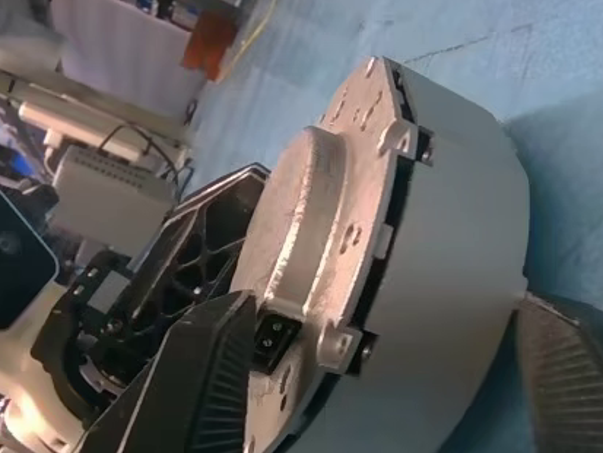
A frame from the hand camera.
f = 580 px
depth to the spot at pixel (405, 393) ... 9.8cm
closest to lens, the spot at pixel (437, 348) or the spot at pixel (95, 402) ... The spot at pixel (437, 348)
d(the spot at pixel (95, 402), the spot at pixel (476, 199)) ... 15.4cm
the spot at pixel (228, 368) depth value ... 8.4cm
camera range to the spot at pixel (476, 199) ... 10.2cm
